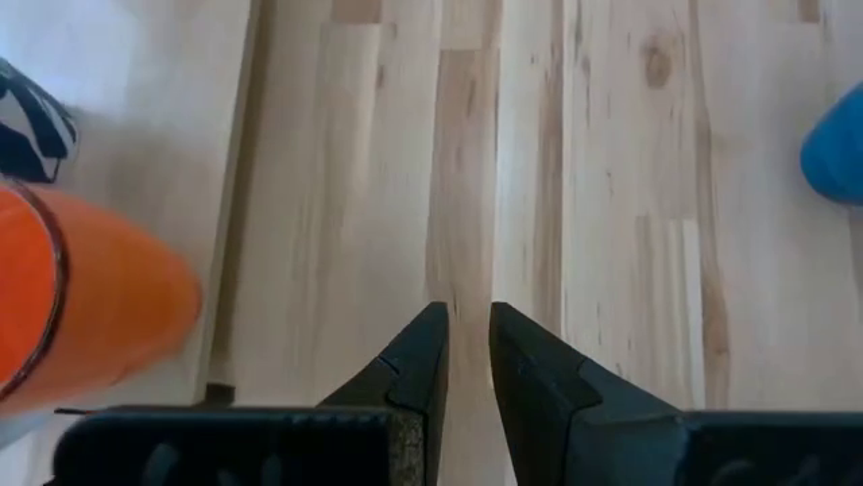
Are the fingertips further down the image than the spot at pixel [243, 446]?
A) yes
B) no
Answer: B)
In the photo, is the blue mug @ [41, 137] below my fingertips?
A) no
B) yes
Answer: A)
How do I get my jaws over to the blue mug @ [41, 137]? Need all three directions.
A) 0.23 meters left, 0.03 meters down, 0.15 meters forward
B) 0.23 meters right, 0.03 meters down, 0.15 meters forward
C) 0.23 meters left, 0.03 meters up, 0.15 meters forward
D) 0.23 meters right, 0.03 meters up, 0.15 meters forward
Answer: C)
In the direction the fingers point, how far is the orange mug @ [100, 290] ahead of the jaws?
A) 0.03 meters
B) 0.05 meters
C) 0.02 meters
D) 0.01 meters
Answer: B)
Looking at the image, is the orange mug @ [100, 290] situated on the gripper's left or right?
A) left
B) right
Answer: A)
